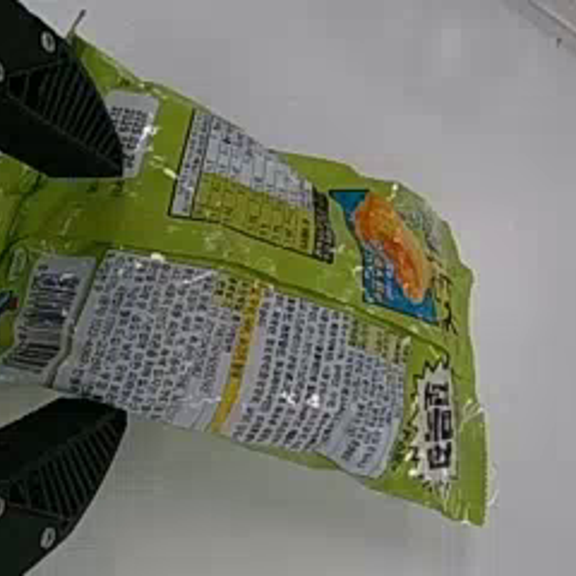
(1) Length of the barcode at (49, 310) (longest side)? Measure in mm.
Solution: 32 mm
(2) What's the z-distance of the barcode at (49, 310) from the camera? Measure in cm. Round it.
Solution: 17 cm
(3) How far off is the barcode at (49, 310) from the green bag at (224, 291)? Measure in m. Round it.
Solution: 0.06 m
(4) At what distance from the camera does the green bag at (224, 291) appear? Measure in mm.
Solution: 181 mm
